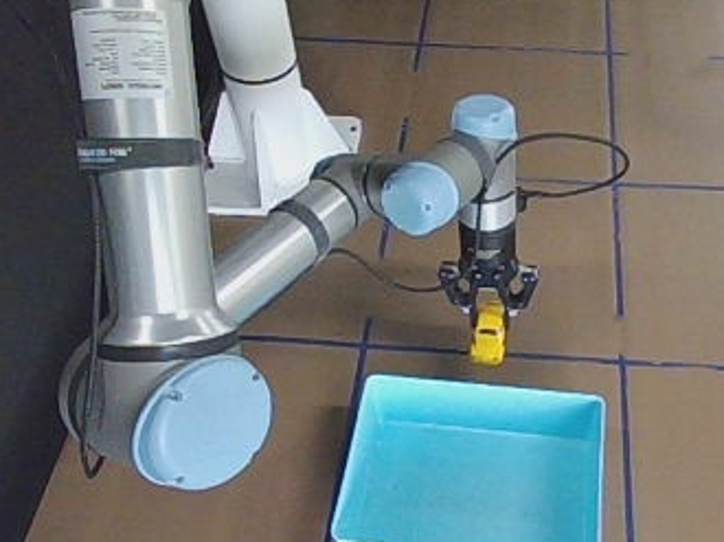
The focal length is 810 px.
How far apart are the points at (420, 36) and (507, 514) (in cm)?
112.4
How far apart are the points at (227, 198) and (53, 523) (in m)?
0.621
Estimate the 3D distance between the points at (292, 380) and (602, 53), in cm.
99.6
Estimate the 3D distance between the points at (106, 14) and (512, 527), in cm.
74.3
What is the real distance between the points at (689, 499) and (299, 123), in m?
0.882
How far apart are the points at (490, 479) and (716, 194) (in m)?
0.711
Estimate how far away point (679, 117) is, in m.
1.578
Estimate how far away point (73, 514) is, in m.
1.090
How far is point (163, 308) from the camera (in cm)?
64.6
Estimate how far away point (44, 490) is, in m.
1.116
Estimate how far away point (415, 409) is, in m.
1.159
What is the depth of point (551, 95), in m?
1.619
